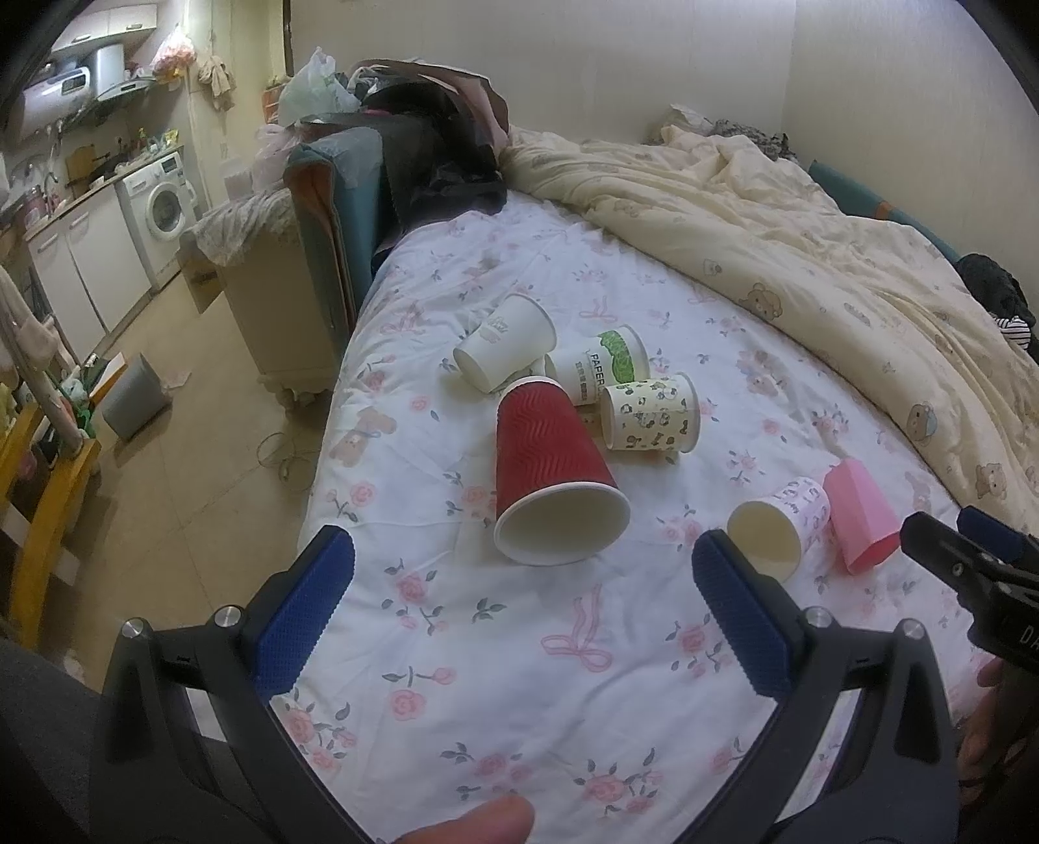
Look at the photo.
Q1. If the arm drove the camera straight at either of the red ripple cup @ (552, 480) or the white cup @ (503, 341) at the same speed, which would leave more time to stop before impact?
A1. the white cup

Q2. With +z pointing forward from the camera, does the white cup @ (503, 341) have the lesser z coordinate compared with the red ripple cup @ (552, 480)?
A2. no

